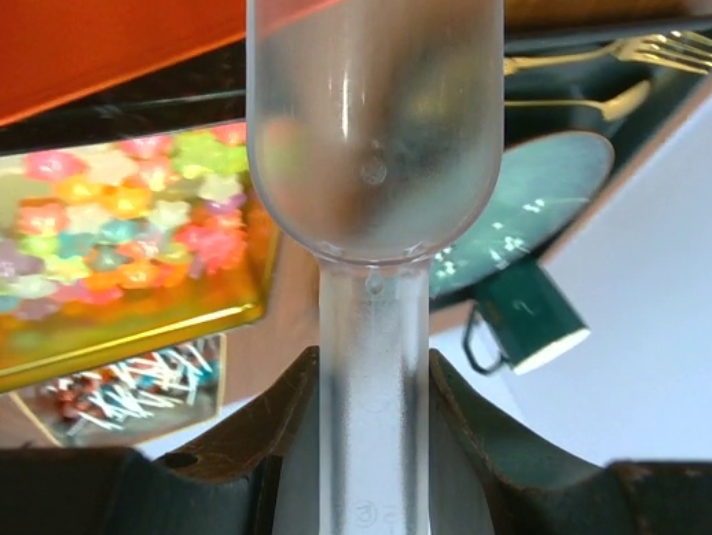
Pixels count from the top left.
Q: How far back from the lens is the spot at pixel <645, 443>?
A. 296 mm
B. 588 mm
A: B
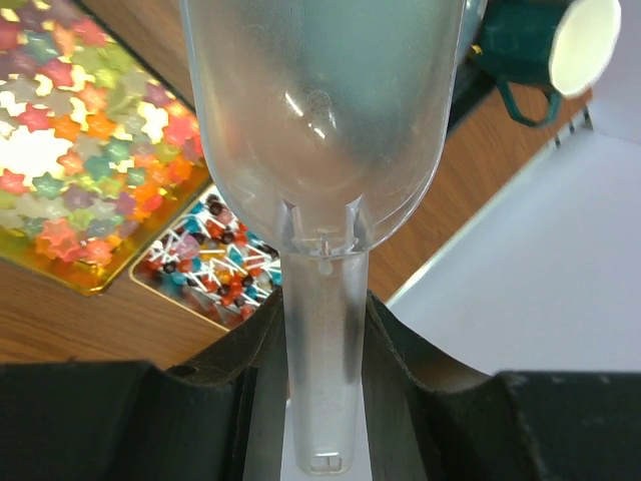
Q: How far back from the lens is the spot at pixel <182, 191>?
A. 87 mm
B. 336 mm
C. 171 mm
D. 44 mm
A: B
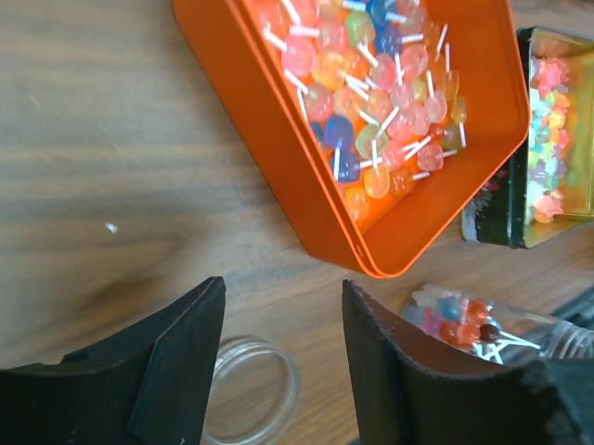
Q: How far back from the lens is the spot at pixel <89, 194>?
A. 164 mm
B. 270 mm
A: A
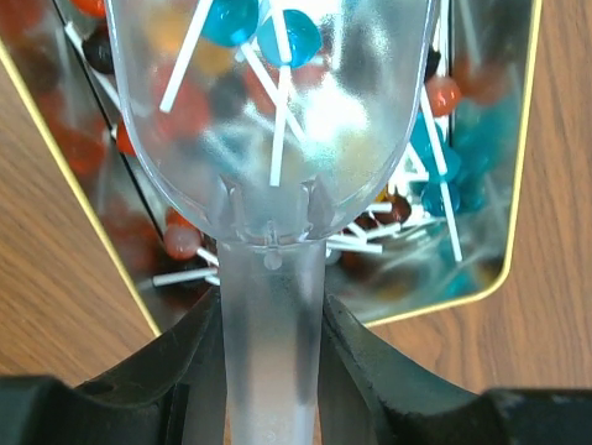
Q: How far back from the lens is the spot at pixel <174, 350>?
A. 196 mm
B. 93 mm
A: B
